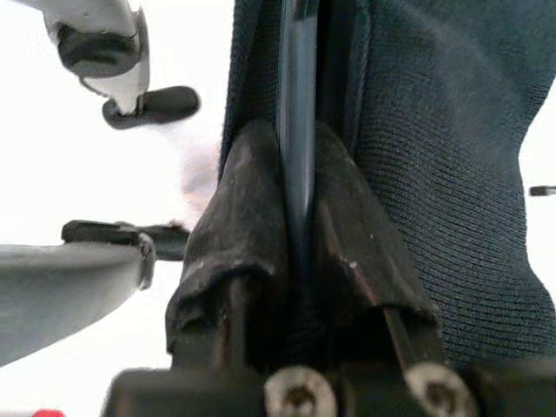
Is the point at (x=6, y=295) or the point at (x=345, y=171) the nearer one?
point at (x=345, y=171)
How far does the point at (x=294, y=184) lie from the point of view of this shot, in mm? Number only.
64
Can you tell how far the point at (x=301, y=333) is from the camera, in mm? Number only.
65
